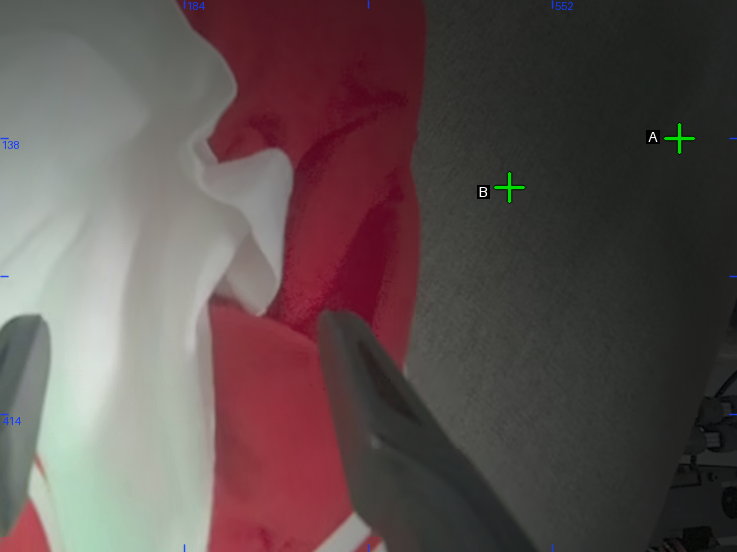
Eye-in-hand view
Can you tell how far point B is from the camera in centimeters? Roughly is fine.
26 centimeters
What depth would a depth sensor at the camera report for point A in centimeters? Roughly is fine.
33 centimeters
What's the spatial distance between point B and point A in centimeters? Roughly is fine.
11 centimeters
